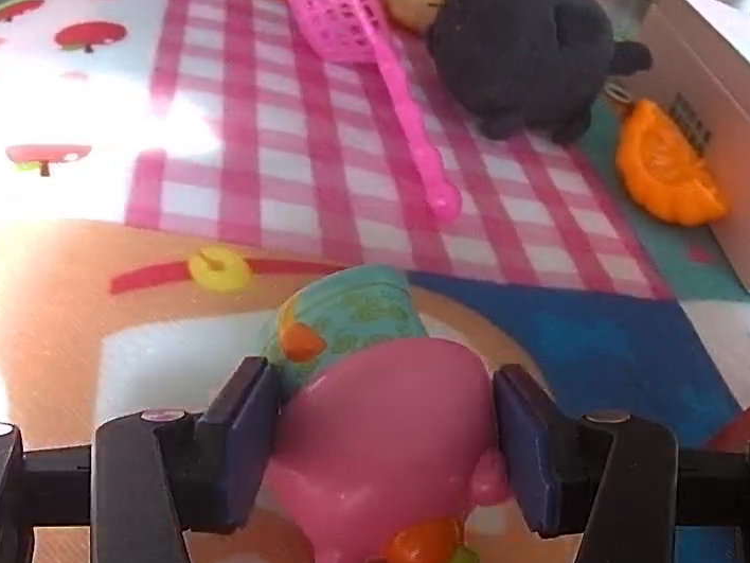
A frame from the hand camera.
A grasp on the pink toy pig requires a jaw opening of about 0.040 m.
Of the pink strainer and the pink toy pig, nearest the camera position is the pink toy pig.
